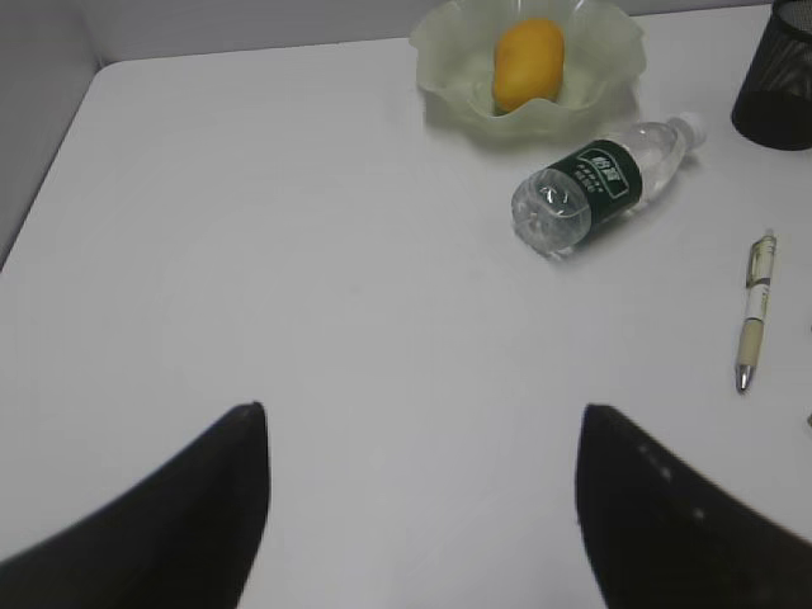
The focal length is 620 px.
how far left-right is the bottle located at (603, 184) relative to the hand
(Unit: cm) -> 13.0 cm right
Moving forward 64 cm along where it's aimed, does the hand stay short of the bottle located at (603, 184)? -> No
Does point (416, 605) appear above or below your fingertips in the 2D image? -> Below
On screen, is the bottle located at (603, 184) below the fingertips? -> No
